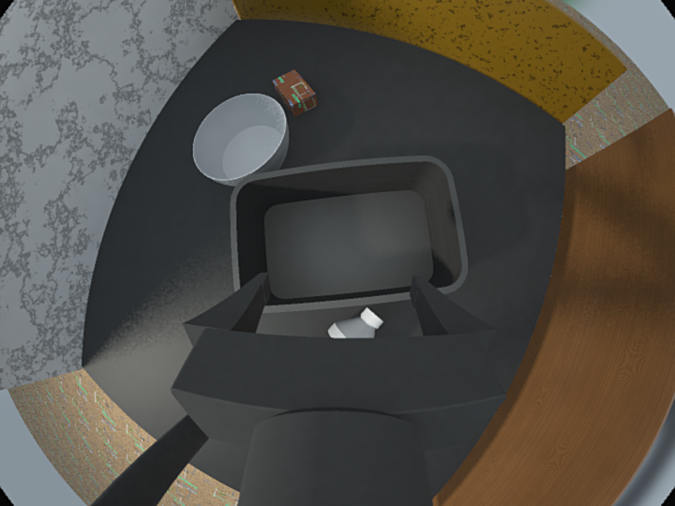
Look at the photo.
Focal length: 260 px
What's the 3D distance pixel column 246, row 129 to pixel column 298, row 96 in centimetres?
11.4

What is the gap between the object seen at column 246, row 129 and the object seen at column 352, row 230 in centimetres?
2.4

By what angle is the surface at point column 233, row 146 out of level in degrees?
1

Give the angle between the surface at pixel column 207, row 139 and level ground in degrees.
80

